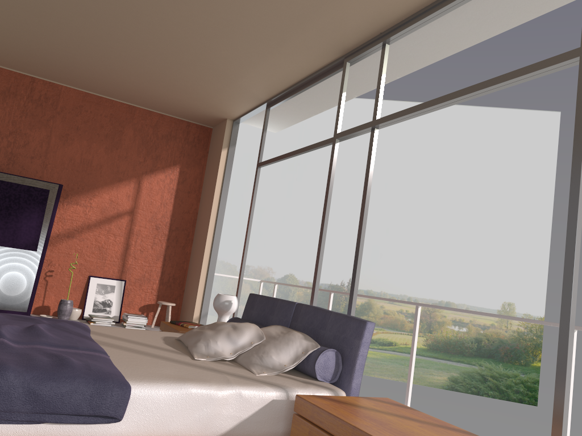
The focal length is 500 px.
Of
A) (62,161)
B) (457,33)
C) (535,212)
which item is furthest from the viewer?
(535,212)

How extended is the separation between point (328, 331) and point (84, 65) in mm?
4321

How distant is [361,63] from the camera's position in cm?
462

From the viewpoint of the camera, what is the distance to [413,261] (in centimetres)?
2250

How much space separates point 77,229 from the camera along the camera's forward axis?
6.39 meters

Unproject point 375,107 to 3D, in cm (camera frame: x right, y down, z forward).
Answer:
(67, -88, 399)

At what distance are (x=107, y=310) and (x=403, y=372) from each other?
17.9 m

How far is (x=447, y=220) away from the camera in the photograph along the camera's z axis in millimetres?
22501

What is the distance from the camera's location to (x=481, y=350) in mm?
21392

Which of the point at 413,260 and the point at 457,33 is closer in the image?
the point at 457,33

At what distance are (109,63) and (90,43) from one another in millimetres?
463

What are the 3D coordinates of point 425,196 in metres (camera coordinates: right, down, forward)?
(6.10, -0.99, 22.87)

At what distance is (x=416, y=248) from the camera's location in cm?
2257

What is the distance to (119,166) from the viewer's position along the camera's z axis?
263 inches

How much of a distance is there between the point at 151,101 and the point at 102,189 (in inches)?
51.4

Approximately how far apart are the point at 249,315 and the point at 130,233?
3175 millimetres

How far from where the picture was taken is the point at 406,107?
23685 millimetres

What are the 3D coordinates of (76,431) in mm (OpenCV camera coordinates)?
(-865, 861, 2033)

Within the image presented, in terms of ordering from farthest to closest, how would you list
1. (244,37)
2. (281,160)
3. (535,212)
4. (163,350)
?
1. (535,212)
2. (281,160)
3. (244,37)
4. (163,350)

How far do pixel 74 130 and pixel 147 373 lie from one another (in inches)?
194

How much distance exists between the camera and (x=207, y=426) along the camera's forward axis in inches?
90.2

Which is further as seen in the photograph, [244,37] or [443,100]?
[244,37]

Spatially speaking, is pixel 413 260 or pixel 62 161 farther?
pixel 413 260
